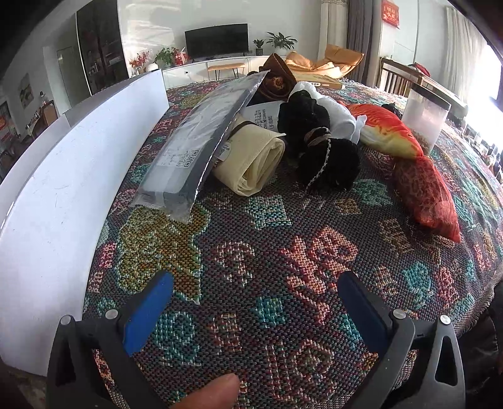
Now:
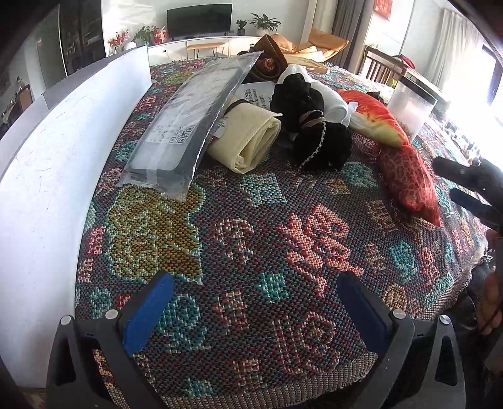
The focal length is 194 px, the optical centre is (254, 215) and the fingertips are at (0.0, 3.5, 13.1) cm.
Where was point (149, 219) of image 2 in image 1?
[156, 239]
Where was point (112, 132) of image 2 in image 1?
[128, 154]
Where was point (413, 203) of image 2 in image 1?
[428, 219]
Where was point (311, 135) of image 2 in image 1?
[316, 154]
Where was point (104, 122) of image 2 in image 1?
[119, 145]
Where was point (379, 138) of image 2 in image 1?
[392, 152]
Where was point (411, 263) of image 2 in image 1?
[427, 286]
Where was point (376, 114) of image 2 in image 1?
[388, 126]
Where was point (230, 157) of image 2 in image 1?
[233, 179]
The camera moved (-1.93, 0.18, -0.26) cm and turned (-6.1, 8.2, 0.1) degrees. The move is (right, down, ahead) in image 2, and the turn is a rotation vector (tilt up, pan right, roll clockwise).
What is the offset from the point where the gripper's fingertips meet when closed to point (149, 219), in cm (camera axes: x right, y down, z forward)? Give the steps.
Match in image 1: (156, 239)
Lens distortion: noticeable, but triangulation still works here
Corrected for the turn = (156, 239) rotated by (6.1, -8.2, -0.1) degrees = (119, 220)
Shift in x = 119 - 149 = -30 px
Pixels from centre = 119 - 254 = -135 px
Depth = (focal length × move right - pixels from centre × move ahead) / shift = (194 × (-1.93) - (-135) × (-0.26)) / (-30) = (-374.42 - 35.1) / (-30) = -409.52 / (-30) = 13.7 cm
Right of the camera ≈ -8.3 cm
Down from the camera ≈ 0.2 cm
From the fingertips = (right, down, depth) - fingertips = (-8.3, 0.2, 13.7) - (0.0, 3.5, 13.1) = (-8.3, -3.3, 0.6) cm
Between the fingers? no
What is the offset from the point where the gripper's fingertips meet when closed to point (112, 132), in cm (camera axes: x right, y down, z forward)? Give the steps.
Match in image 1: (128, 154)
Lens distortion: too large to triangulate
Depth ≈ 17.7 cm
Right of the camera ≈ -17.8 cm
Down from the camera ≈ -10.4 cm
From the fingertips = (right, down, depth) - fingertips = (-17.8, -10.4, 17.7) - (0.0, 3.5, 13.1) = (-17.8, -13.9, 4.6) cm
Between the fingers? no
